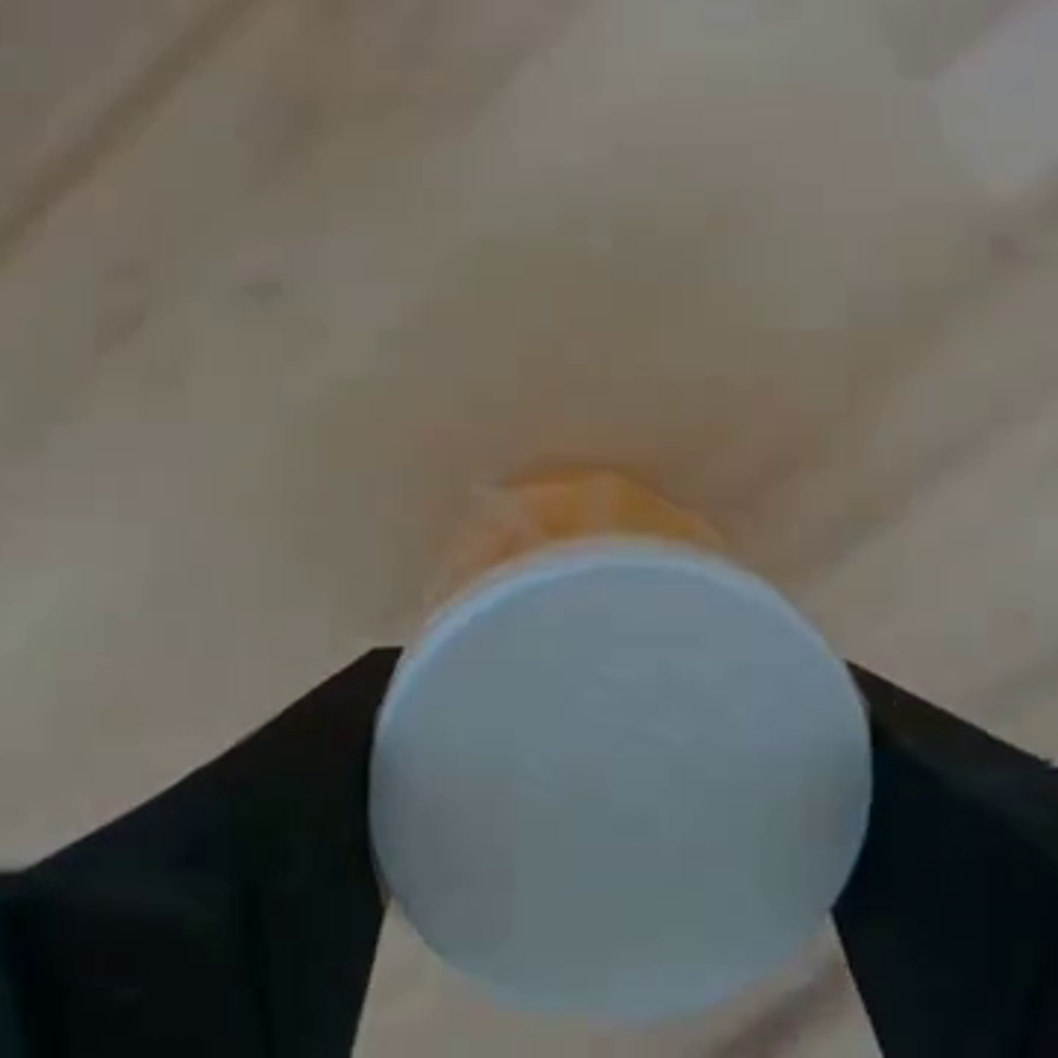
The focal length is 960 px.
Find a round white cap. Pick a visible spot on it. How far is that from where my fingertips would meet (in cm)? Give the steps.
Where the fingertips would meet: at (611, 704), depth ≈ 11.0 cm
Round white cap: at (624, 771), depth ≈ 7.9 cm
Ahead = object depth - fingertip depth = 7.9 - 11.0 = -3.1 cm
Right of the fingertips ≈ -0.2 cm
Down from the fingertips ≈ 0.0 cm
Distance = sqrt(ahead^2 + right^2 + down^2) = sqrt((-3.1)^2 + (-0.2)^2 + 0.0^2) = 3.1 cm
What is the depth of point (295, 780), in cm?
7.2
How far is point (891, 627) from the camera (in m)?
0.148
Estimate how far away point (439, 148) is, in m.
0.130
